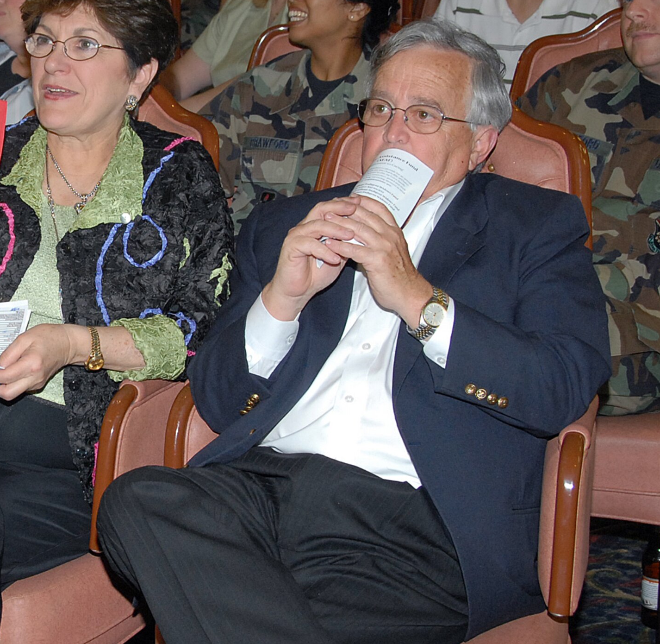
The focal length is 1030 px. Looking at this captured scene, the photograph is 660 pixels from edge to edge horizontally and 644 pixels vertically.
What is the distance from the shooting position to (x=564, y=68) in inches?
101

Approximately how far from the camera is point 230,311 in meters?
1.87

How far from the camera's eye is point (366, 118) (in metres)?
1.88

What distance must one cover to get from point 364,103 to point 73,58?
1.91ft

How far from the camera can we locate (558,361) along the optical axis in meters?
1.65

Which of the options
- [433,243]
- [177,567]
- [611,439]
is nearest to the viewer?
[177,567]

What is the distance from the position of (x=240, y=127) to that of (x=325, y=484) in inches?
57.6

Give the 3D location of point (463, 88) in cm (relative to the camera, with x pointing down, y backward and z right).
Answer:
(-42, -186, 24)

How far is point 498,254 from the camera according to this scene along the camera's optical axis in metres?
1.78

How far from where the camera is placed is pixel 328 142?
2240mm

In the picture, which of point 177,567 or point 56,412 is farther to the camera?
point 56,412

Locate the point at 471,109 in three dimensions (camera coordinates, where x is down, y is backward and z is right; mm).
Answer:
(-384, -1864, 256)

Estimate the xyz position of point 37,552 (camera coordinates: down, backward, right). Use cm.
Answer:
(39, -177, -50)

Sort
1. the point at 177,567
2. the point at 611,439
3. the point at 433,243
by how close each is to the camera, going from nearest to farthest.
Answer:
1. the point at 177,567
2. the point at 433,243
3. the point at 611,439

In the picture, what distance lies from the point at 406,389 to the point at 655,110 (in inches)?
45.4

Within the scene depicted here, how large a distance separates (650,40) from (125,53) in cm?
122

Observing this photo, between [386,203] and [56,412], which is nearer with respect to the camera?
[386,203]

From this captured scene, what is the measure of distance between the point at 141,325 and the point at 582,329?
77 cm

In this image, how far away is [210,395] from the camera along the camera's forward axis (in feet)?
5.82

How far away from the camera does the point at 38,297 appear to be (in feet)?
6.32

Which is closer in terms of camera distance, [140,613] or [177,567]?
[177,567]

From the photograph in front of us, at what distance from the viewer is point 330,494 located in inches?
64.8

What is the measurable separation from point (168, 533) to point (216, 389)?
311mm
